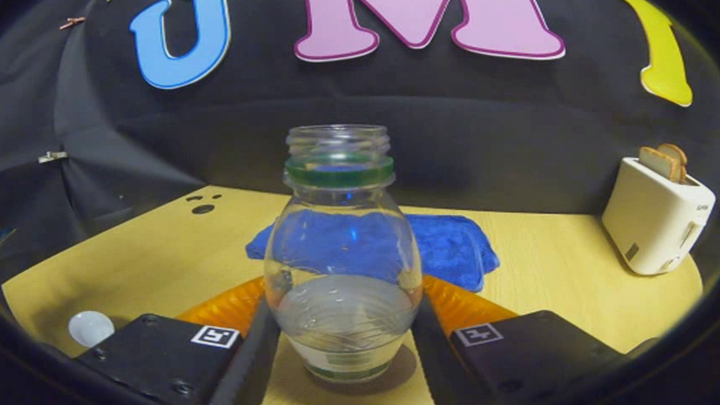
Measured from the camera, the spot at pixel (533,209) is 422 mm away.
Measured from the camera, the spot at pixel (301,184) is 87 mm away.
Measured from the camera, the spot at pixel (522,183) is 399 mm away.
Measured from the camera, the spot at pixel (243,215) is 468 mm away.
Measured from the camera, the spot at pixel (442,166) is 418 mm away.
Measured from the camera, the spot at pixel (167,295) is 252 mm away.
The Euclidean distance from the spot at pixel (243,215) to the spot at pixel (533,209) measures 518 mm.
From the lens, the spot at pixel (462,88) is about 335 mm away.
